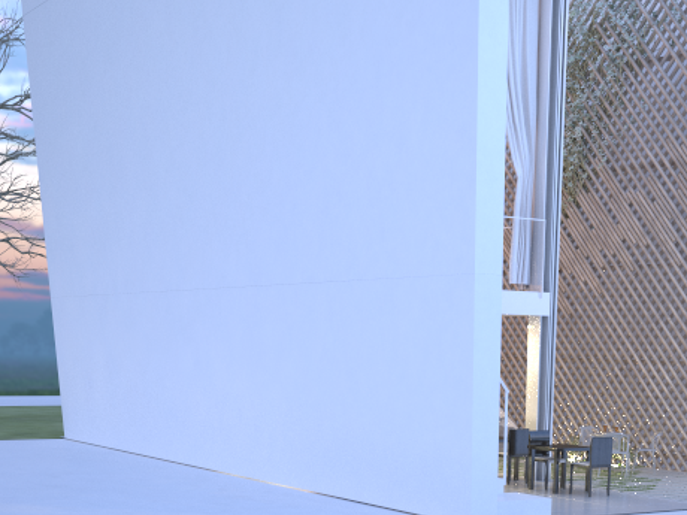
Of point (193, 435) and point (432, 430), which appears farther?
point (193, 435)

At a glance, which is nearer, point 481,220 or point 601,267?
point 481,220

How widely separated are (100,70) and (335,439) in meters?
4.83

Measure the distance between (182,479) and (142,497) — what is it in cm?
120

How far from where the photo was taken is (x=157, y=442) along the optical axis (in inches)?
461

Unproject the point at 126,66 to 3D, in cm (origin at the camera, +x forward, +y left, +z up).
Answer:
(1195, 173, 138)

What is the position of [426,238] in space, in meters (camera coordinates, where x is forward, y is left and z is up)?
(7.92, -0.48, 0.11)

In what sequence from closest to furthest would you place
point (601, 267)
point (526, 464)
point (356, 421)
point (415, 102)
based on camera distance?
point (415, 102)
point (356, 421)
point (526, 464)
point (601, 267)

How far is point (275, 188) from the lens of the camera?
961 cm

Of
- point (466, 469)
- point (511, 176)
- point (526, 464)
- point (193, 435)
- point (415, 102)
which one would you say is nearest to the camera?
point (466, 469)

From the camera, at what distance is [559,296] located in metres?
12.4

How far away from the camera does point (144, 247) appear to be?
11.8 m

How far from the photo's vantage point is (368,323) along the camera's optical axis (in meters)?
8.49

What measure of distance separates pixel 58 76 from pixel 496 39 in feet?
22.2

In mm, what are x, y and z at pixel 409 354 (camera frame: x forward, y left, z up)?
(8043, -391, -534)

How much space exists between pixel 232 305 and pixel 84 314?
3.40 m

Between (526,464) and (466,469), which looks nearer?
(466,469)

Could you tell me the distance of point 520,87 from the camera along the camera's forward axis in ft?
33.5

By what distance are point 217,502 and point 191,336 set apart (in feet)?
8.55

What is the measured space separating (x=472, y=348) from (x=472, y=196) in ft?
2.55

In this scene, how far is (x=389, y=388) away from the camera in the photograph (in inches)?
325

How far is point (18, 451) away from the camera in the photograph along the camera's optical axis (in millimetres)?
12378

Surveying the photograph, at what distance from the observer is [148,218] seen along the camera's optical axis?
38.3 ft
